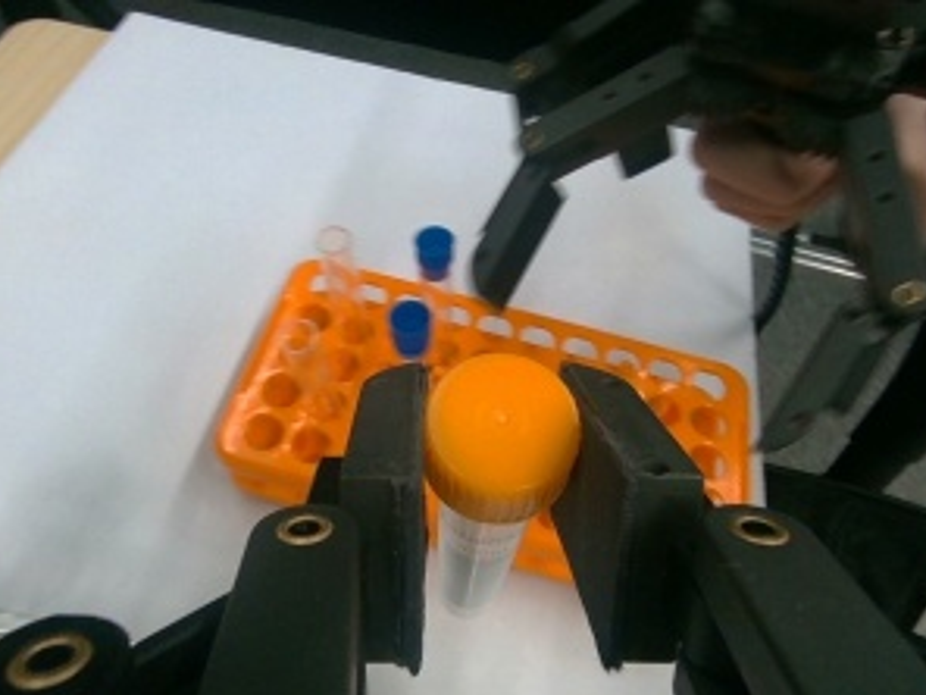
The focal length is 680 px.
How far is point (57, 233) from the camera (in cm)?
41.7
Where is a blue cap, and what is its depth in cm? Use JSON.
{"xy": [436, 242], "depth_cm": 27.3}
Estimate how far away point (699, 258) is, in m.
0.451
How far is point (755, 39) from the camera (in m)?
0.170
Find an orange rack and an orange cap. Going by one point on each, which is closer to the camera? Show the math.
Orange rack: pixel (279, 433), depth ≈ 31.4 cm
Orange cap: pixel (505, 421), depth ≈ 8.9 cm
Compare the depths: 8.9 < 31.4
Answer: orange cap
